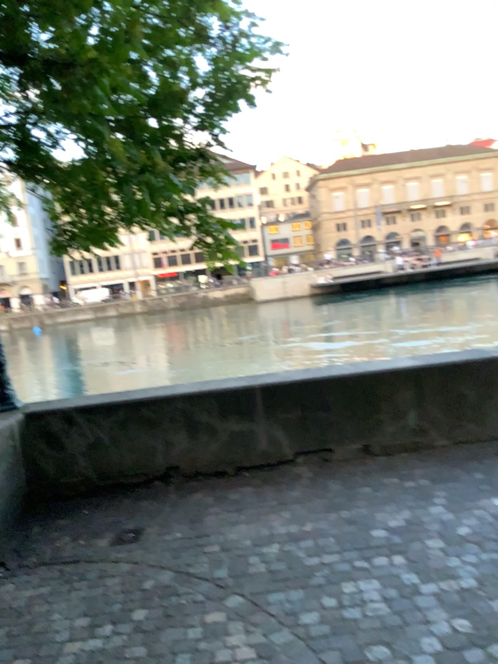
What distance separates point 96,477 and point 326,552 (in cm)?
227

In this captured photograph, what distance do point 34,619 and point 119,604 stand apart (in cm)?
44

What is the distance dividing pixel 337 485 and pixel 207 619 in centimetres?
167

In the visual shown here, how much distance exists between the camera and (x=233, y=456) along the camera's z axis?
14.7 feet

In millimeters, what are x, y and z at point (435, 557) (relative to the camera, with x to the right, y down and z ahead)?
(969, 1201, 2826)

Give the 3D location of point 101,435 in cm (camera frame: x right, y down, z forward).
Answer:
(-120, 91, 449)

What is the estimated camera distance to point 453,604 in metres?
2.43

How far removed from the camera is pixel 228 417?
4441 millimetres

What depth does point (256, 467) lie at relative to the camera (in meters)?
4.49

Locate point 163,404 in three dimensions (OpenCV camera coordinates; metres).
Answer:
(-0.69, 0.65, 4.45)

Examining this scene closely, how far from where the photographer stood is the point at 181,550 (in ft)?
11.0

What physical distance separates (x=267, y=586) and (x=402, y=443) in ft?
6.61

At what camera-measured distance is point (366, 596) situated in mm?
2578

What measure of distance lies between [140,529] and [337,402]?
177 centimetres

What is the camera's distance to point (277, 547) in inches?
126

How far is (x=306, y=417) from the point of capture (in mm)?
4410

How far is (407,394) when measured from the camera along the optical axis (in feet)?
14.3
